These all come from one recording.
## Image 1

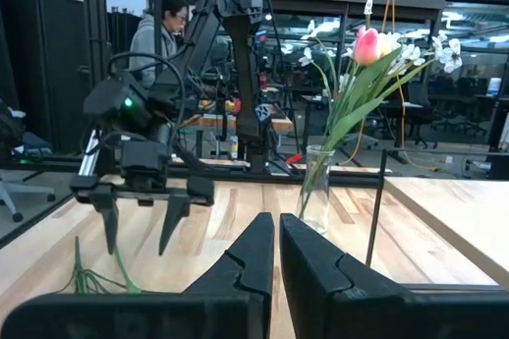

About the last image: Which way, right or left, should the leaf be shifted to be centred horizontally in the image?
Left
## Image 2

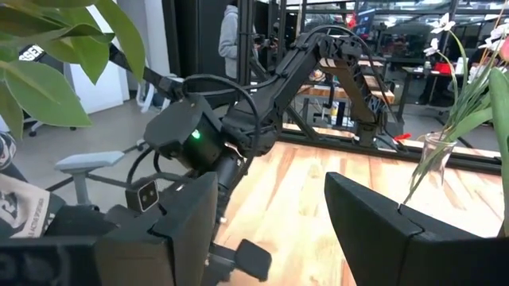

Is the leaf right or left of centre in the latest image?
Left
